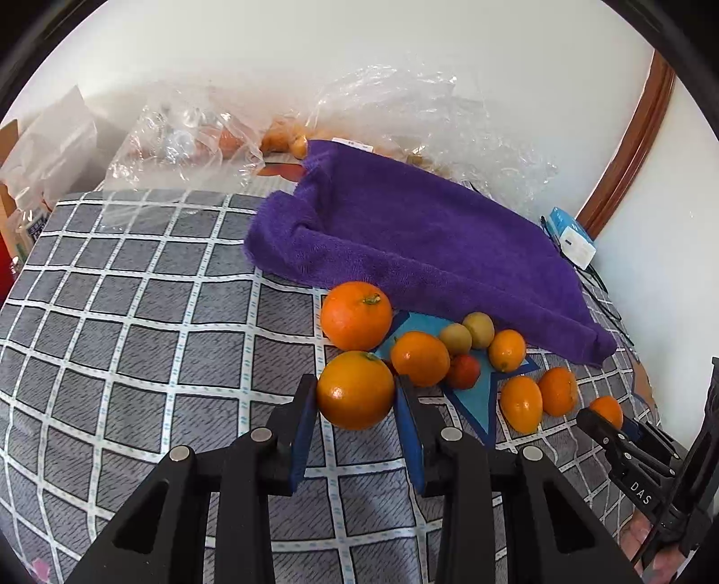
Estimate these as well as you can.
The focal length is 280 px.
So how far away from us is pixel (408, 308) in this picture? 19.8 cm
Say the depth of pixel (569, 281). 27.6 cm
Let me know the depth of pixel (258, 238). 17.4 cm
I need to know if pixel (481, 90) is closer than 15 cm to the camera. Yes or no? No
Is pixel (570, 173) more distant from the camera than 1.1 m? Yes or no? No
